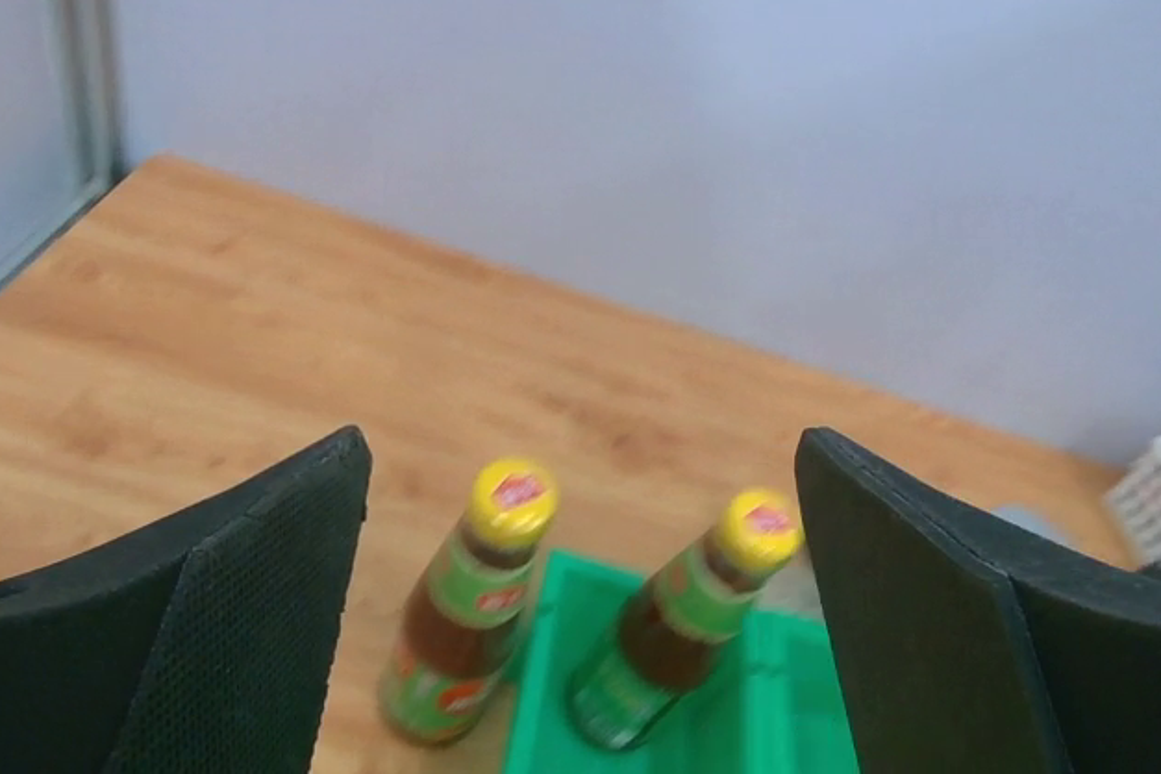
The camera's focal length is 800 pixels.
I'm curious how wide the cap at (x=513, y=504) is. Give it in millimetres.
Approximately 30 millimetres.
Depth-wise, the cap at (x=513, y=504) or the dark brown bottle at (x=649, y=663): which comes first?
That would be the cap.
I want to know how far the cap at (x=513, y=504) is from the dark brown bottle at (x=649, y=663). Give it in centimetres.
It's about 12.6 centimetres.
